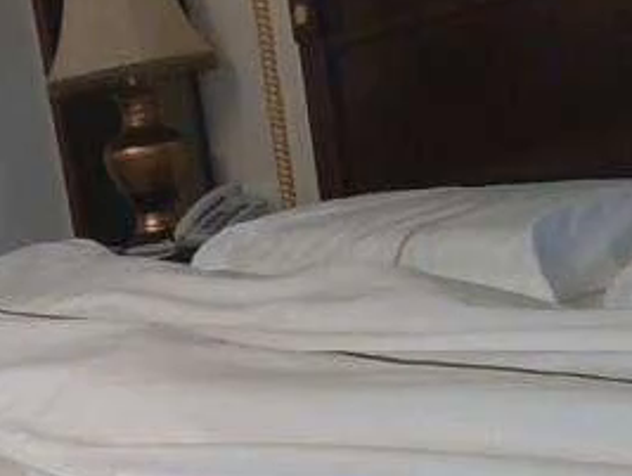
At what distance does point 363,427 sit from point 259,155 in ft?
6.220

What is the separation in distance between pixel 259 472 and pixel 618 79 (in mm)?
1134

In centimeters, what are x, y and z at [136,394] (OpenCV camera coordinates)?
(-10.6, 9.2, 53.6)

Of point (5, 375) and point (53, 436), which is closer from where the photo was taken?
point (53, 436)

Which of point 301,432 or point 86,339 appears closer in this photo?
point 301,432

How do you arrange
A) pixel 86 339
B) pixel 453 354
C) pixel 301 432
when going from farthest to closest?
pixel 86 339 → pixel 453 354 → pixel 301 432

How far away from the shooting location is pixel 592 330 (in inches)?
20.08

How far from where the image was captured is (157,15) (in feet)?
7.201

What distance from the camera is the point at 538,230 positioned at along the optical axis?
1.133m

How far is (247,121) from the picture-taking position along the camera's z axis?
231.6 centimetres

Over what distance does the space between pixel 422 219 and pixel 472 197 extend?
0.182 m

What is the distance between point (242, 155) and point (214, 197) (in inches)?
10.23

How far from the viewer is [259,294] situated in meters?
0.743

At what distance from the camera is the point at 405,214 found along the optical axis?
1.407 metres

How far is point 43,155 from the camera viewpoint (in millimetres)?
3446

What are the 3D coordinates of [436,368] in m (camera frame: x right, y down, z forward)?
(0.060, 0.068, 0.493)

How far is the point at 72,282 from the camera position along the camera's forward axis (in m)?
1.156

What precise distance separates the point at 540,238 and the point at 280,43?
3.747 feet

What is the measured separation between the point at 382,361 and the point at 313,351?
58 millimetres

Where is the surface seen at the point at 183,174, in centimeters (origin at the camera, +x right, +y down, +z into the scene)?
(-33.5, -16.0, 233.6)

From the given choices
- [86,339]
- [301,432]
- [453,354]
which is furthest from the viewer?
[86,339]

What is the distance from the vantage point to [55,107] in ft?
11.069

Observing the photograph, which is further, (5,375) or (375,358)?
(5,375)
